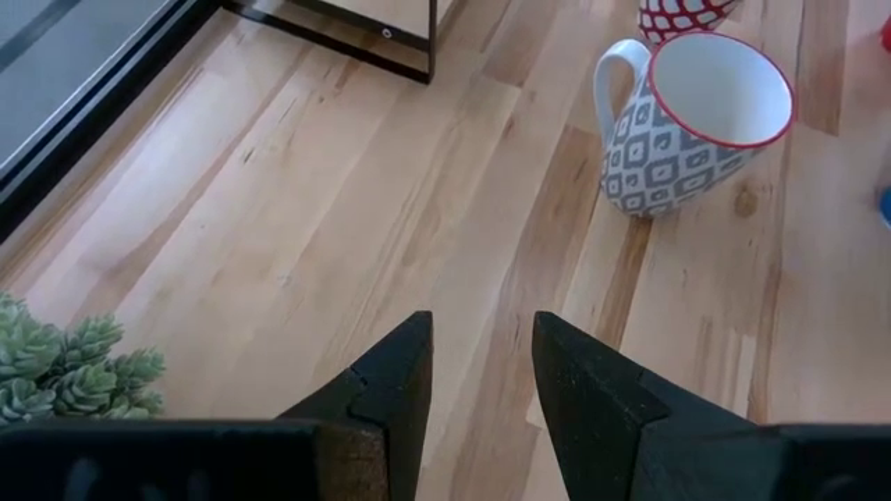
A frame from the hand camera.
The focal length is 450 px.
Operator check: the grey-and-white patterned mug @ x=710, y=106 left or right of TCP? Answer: right
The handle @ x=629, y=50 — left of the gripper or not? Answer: no
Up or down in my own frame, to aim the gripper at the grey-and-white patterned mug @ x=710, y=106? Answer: up
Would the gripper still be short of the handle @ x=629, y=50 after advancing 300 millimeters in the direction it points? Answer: no
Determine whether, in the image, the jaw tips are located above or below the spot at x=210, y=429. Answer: above
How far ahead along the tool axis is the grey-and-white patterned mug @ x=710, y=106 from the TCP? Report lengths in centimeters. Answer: 21.0 centimeters
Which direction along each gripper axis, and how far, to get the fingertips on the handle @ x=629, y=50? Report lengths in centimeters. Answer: right by 10.0 centimeters, up by 7.9 centimeters, forward by 20.4 centimeters
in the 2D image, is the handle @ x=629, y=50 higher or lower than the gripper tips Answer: higher
